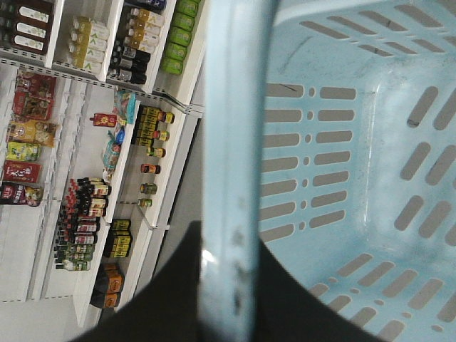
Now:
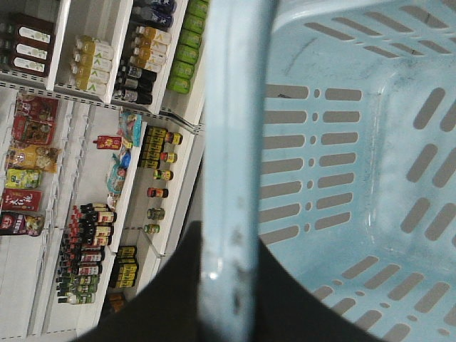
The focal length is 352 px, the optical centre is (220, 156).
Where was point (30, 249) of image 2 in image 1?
[29, 218]
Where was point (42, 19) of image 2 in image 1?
[41, 0]
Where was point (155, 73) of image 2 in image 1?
[149, 54]
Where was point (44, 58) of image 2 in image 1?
[43, 36]
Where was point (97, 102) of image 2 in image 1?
[94, 81]
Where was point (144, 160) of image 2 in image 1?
[139, 138]
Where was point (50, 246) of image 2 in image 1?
[49, 217]
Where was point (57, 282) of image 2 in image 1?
[55, 250]
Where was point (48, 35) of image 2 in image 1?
[47, 15]
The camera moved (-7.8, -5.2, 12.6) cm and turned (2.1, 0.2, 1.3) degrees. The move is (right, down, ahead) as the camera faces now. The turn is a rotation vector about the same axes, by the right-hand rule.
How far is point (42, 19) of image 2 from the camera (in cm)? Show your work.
Match in image 1: (41, 0)
Lens distortion: small
With the camera's turn undone = (41, 0) rotated by (-2.1, -0.2, -1.3) degrees = (39, 19)
Disparity in x = 39 - 42 = -3 px, too small to triangulate
Estimated depth ≈ 187.7 cm
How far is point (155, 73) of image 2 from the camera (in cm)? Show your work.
Match in image 1: (149, 54)
Lens distortion: small
With the camera's turn undone = (149, 54) rotated by (-2.1, -0.2, -1.3) degrees = (146, 69)
Disparity in x = 146 - 155 = -9 px, too small to triangulate
Estimated depth ≈ 208.3 cm
